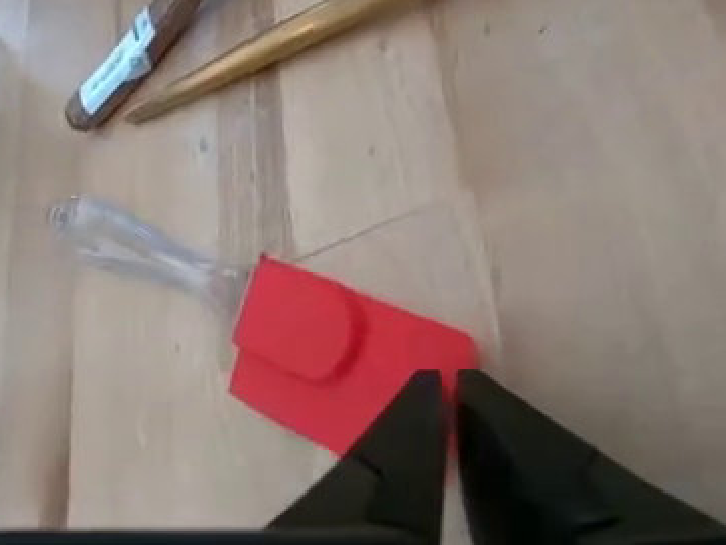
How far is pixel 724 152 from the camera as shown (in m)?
0.059

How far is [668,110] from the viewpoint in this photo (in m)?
0.063

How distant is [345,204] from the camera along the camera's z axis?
0.085 m

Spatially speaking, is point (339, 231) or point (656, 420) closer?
point (656, 420)

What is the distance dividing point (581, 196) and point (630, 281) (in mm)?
10

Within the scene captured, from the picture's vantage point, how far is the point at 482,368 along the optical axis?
0.073 meters

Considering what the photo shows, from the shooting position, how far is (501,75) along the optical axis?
7.1 centimetres

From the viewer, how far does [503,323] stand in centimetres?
7.1

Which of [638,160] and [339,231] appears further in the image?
[339,231]

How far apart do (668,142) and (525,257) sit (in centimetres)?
1.8

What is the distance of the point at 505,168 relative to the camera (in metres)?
0.073

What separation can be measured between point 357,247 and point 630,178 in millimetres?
34

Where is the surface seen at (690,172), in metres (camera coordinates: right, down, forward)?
(0.031, -0.009, 0.061)

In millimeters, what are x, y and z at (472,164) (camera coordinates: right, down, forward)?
(13, -12, 75)

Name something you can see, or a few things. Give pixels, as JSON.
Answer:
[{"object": "clear handle", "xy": [136, 255]}, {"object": "blade", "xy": [335, 366]}]

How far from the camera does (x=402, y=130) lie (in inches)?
3.19
